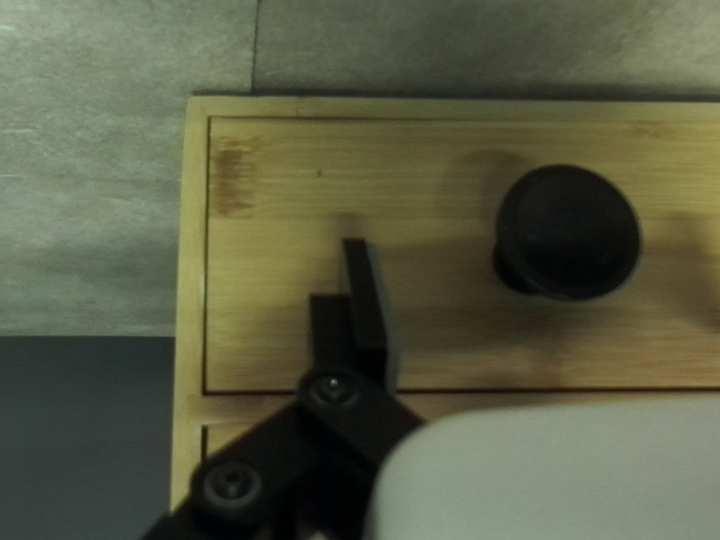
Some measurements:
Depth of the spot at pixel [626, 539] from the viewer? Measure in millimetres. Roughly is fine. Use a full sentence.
The distance between the lens and the spot at pixel [626, 539] is 70 mm.
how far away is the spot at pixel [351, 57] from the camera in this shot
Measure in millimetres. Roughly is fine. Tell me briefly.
The depth at the spot at pixel [351, 57] is 169 mm.
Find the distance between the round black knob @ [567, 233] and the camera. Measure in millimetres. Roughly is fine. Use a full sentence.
Relative to the camera, the round black knob @ [567, 233] sits at a depth of 158 mm.
